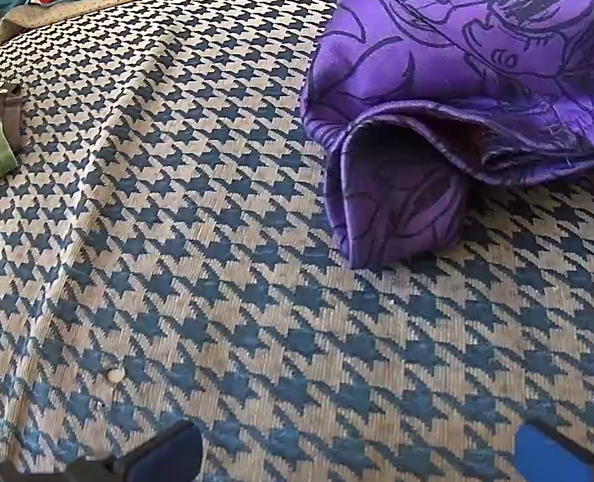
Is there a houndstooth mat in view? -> yes
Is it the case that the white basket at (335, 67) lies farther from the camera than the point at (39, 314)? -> no white basket visible
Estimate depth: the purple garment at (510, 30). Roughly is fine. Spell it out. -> one hundred seventy-five millimetres
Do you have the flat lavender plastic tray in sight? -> no
